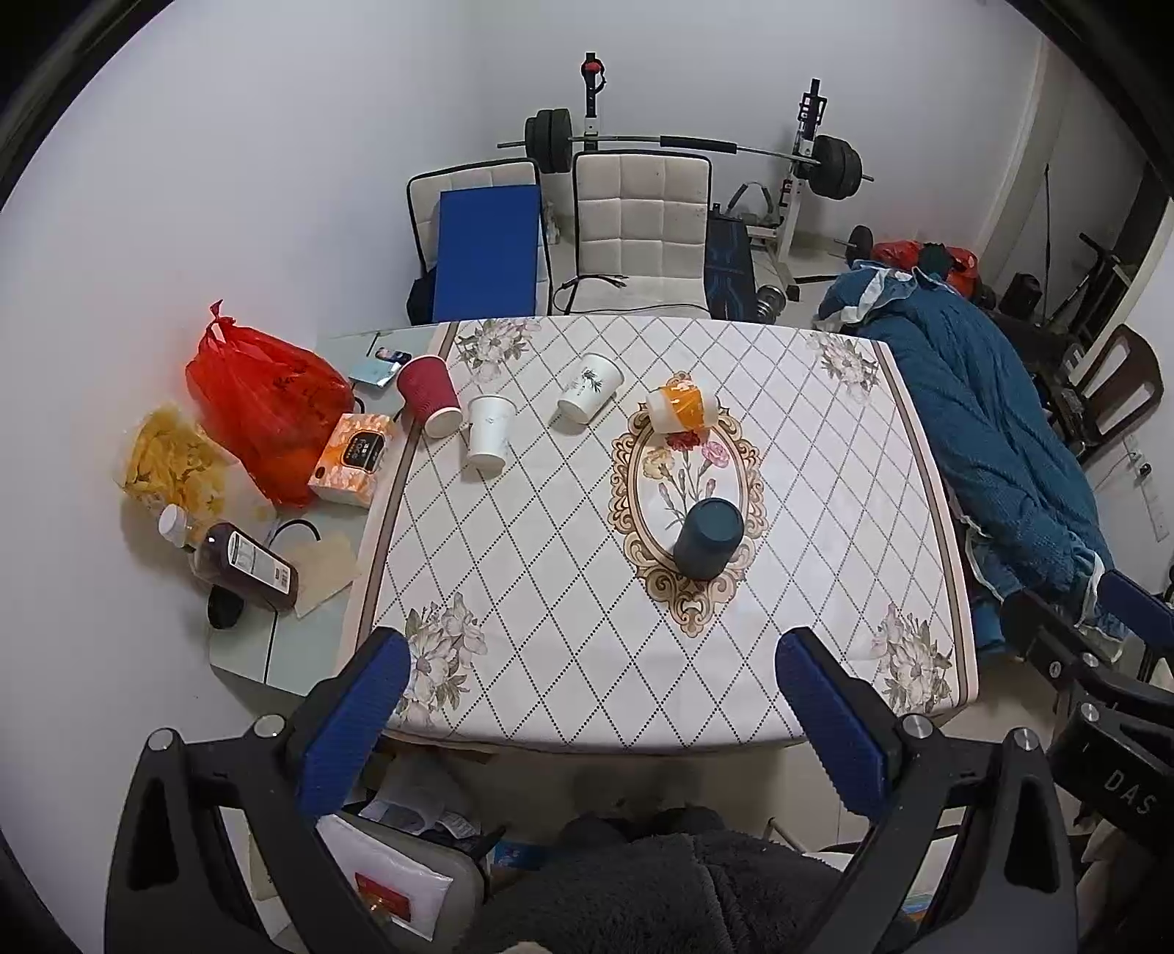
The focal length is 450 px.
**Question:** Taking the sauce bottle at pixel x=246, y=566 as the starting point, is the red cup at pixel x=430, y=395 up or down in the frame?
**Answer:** up

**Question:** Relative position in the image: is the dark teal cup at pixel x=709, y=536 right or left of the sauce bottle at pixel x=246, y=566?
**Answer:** right

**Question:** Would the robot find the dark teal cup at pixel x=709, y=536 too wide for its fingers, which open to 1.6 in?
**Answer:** Yes.

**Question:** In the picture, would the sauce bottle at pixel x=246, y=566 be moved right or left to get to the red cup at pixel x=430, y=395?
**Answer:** right

